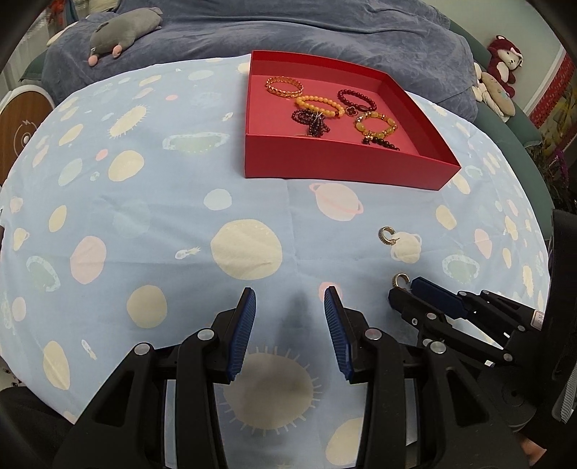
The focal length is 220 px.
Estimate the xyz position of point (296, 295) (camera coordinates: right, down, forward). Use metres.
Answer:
(0.006, 0.044, 0.157)

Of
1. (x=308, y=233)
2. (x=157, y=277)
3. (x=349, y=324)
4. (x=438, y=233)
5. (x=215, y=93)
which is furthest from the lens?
(x=215, y=93)

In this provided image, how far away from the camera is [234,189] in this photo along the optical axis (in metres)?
0.189

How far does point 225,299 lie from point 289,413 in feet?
0.311

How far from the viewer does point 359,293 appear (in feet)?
0.540

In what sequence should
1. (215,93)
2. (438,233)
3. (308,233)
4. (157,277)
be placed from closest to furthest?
(157,277), (308,233), (438,233), (215,93)

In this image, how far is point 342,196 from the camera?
202mm

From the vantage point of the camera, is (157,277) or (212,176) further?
(212,176)

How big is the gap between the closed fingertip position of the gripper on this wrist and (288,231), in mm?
61

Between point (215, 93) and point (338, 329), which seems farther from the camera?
point (215, 93)

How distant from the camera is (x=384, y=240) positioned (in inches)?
7.41

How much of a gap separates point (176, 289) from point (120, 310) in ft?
0.173

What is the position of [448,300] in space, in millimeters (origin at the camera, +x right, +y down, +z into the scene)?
(125, 52, 136)

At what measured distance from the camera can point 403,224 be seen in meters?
0.203

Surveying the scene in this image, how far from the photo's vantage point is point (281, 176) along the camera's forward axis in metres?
0.199

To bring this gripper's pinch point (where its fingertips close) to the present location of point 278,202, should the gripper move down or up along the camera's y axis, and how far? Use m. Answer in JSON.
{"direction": "up", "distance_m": 0.062}

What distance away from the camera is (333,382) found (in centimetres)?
13.1

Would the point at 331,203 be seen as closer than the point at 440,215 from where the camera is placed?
Yes

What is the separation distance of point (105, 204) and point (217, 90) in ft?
0.730

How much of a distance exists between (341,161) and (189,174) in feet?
0.459

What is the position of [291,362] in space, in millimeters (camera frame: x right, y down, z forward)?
(2, 87, 134)

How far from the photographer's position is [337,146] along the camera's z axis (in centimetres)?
16.8

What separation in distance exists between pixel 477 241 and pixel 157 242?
14.25 inches

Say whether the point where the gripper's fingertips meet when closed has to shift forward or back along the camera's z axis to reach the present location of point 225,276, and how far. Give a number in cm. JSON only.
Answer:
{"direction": "forward", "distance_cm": 2.4}

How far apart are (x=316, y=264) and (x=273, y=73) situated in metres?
0.319

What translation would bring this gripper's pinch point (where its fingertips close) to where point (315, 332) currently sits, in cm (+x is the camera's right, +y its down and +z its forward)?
(1.9, 3.5, 1.6)

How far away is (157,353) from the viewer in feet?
0.229
